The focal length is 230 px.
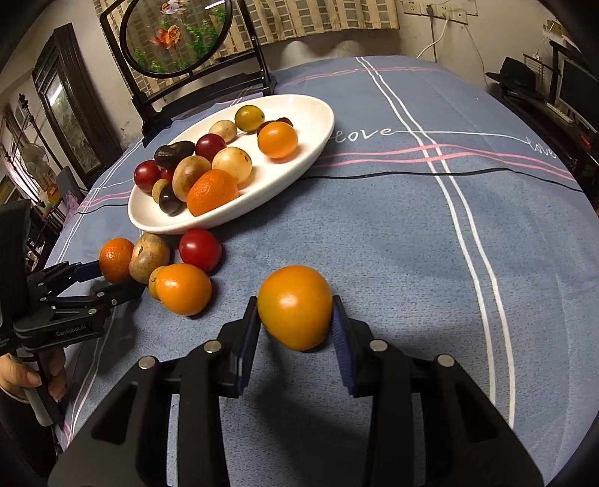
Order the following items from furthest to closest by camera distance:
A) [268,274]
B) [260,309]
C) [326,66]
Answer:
[326,66]
[268,274]
[260,309]

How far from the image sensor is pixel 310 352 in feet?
0.369

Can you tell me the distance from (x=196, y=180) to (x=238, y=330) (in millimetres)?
148

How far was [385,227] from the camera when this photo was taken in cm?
14.6

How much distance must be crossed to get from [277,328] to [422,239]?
0.345ft

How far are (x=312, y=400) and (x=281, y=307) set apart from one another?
0.053 metres

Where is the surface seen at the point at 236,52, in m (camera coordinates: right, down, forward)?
(-0.255, -0.813, 0.695)

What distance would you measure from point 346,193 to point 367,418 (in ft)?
0.497

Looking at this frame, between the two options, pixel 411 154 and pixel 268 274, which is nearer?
pixel 268 274

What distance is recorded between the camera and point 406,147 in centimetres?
18.6

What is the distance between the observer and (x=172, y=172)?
0.228 metres

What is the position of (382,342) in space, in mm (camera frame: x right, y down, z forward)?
(32, 36, 76)

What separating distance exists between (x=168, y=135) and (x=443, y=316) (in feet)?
1.869

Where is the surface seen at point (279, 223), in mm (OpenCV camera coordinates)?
(-13, -16, 175)

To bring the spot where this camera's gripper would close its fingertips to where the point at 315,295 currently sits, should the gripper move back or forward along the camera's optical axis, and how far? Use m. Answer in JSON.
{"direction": "back", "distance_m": 0.030}

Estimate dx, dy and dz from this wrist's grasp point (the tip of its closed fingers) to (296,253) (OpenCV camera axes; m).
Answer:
(-0.001, -0.031, 0.024)

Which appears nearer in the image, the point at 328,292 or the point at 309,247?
the point at 328,292

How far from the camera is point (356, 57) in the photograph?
0.438 meters

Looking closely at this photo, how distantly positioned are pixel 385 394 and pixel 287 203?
15.4cm

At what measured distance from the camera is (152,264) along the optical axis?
15.9 centimetres

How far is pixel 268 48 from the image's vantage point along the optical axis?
78.1 cm

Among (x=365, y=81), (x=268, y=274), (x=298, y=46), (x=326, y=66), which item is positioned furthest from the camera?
(x=298, y=46)

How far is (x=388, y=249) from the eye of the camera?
136 mm

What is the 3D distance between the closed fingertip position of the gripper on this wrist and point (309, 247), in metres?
0.042

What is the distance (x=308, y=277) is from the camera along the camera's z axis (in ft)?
0.341

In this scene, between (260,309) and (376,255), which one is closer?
(260,309)

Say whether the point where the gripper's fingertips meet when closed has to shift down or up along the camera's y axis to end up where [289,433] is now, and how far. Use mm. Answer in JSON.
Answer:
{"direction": "down", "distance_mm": 59}
